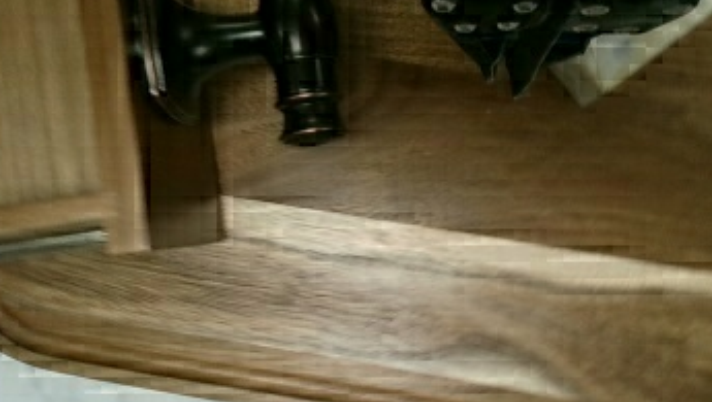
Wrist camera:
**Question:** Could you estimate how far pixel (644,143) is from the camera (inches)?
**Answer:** Pixel (644,143) sits about 11.5in away.

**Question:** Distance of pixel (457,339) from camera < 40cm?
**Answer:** Yes

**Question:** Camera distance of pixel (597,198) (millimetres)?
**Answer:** 292mm from the camera.

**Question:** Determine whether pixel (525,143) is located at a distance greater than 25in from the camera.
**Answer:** No

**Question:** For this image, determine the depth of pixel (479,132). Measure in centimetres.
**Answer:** 29.5cm from the camera.

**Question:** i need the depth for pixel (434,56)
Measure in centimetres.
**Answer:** Maybe 29.7cm.

